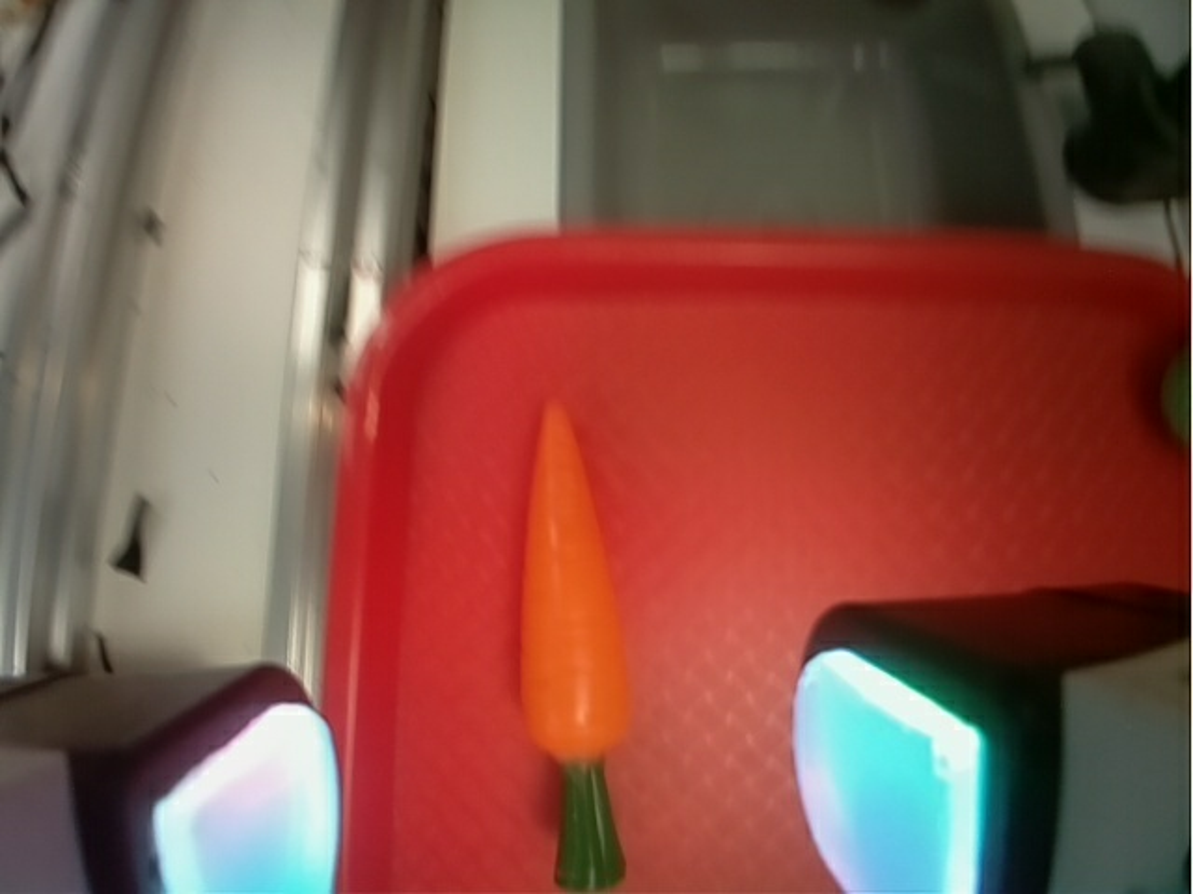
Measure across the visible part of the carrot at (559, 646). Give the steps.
Actual span ≈ 2.5 cm
Opposite edges: (522, 646), (621, 646)
Span in pixels = 621 - 522 = 99 px
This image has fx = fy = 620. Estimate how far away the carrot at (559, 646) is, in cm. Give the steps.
Distance from the camera = focal length * actual span / span in pixels = 620 * 2.5 / 99 = 15.7 cm
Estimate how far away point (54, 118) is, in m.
0.215
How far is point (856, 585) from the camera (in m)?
0.174
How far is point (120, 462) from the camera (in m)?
0.195
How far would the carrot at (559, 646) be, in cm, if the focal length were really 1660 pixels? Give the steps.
Distance from the camera = focal length * actual span / span in pixels = 1660 * 2.5 / 99 = 41.9 cm
